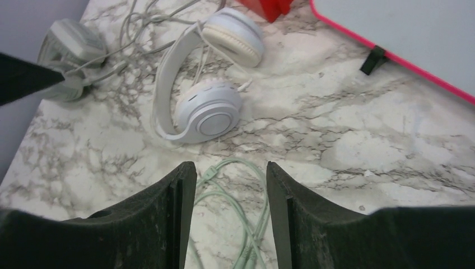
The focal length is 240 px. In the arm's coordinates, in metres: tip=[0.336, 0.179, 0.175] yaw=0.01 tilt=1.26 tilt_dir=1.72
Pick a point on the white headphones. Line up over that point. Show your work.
White headphones: at (210, 103)
Spot straight below the gripper: (291, 194)
Gap right in the picture ≈ -0.072 m
Gap up in the picture ≈ 0.103 m
Picture right, in the arm's axes = (cos(yaw), sin(yaw)) = (cos(0.01), sin(0.01)) = (1.000, 0.010)
Picture up, in the arm's axes = (-sin(yaw), cos(yaw)) = (-0.010, 1.000)
Move = gap right × picture right + gap up × picture up = -0.072 × (1.000, 0.010) + 0.103 × (-0.010, 1.000) = (-0.073, 0.102) m
Goal = tip + move = (0.336, 0.179) + (-0.073, 0.102) = (0.263, 0.281) m
Length of the move = √((-0.073)² + 0.102²) = 0.125 m
Lined up before the move (within 0.02 m)? 0.125 ≥ 0.02, so no
